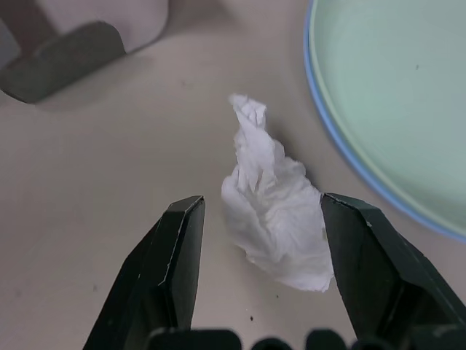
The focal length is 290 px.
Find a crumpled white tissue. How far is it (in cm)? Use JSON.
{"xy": [273, 211], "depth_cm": 11.0}
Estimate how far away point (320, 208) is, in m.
0.12
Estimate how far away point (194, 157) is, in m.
0.14
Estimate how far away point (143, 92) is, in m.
0.15
